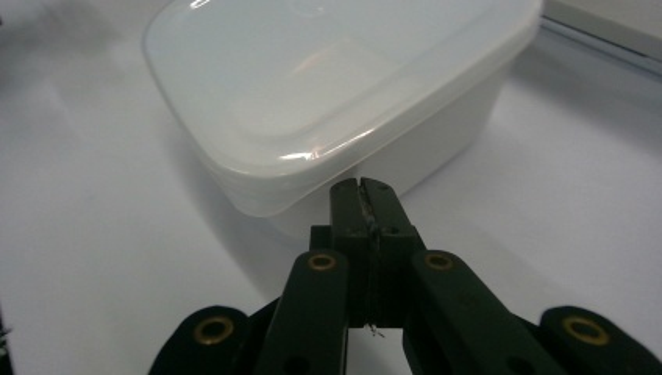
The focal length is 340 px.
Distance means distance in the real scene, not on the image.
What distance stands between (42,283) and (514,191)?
0.724 feet

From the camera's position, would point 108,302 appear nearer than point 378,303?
No

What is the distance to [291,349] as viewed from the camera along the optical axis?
0.05 metres

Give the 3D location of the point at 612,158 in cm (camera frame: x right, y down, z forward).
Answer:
(12.1, -1.2, 14.4)

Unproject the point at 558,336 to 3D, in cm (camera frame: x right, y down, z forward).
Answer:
(3.6, 2.4, 5.4)

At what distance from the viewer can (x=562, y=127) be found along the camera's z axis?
0.15m

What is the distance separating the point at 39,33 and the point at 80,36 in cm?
4.0

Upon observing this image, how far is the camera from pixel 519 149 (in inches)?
6.06

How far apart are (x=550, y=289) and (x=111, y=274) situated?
7.34 inches

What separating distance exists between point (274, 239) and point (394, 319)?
8.6cm

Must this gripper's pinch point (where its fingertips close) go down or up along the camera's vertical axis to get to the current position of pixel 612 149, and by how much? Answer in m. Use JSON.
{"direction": "up", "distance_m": 0.023}

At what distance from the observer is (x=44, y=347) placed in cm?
14.5

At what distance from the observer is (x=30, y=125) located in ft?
0.71

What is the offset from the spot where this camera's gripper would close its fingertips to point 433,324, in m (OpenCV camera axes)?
(0.009, 0.017, -0.053)

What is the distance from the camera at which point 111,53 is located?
243 mm

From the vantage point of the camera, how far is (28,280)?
162 mm

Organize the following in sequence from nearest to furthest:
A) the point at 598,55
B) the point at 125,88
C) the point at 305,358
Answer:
1. the point at 305,358
2. the point at 598,55
3. the point at 125,88

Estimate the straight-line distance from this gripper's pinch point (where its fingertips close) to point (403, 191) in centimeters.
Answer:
4.7

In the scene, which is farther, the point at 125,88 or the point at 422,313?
the point at 125,88

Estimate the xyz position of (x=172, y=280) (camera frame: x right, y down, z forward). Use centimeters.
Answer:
(-7.1, 4.2, 15.1)

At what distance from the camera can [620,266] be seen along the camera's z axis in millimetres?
124

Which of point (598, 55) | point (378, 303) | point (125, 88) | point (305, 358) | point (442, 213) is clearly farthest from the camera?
point (125, 88)

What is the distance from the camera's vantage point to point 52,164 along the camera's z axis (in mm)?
197

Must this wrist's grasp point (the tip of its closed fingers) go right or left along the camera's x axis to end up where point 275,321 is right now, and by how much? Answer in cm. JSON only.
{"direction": "left", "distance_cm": 1.8}

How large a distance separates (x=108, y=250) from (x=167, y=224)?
0.03 metres

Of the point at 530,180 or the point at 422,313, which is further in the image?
the point at 530,180

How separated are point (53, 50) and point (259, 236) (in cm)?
23.8
